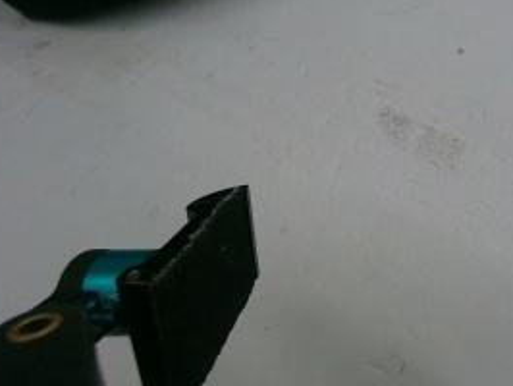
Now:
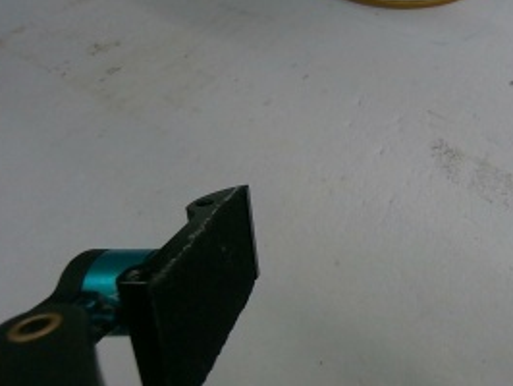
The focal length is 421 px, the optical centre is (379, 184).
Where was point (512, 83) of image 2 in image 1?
[459, 51]
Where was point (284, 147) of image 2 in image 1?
[228, 119]
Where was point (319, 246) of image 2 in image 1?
[264, 215]
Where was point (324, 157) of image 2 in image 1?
[270, 128]
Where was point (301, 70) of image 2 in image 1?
[246, 42]
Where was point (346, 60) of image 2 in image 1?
[292, 31]
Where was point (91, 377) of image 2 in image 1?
on the gripper
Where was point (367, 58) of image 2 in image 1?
[314, 29]
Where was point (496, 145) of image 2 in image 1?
[443, 111]
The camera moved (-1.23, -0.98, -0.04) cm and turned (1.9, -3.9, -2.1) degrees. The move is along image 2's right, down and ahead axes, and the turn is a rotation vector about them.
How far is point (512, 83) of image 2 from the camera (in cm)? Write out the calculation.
Same point in image 1: (459, 51)
Lens distortion: small
With the camera's turn undone = (459, 51) rotated by (-1.9, 3.9, 2.1) degrees = (493, 68)
Disparity in x = 493 − 512 = -19 px
Pixels from centre = 493 − 379 = 114 px
Depth = (focal length × move right − pixels from centre × move ahead) ÷ disparity = (421 × (-1.23) − 114 × (-0.04)) ÷ (-19) = (-517.83 − (-4.56)) ÷ (-19) = -513.27 ÷ (-19) = 27.0 cm
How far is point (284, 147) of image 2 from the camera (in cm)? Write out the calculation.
Same point in image 1: (228, 119)
Lens distortion: small
With the camera's turn undone = (228, 119) rotated by (-1.9, 3.9, 2.1) degrees = (262, 130)
Disparity in x = 262 − 284 = -22 px
Pixels from centre = 262 − 379 = -117 px
Depth = (focal length × move right − pixels from centre × move ahead) ÷ disparity = (421 × (-1.23) − (-117) × (-0.04)) ÷ (-22) = (-517.83 − 4.68) ÷ (-22) = -522.51 ÷ (-22) = 23.8 cm
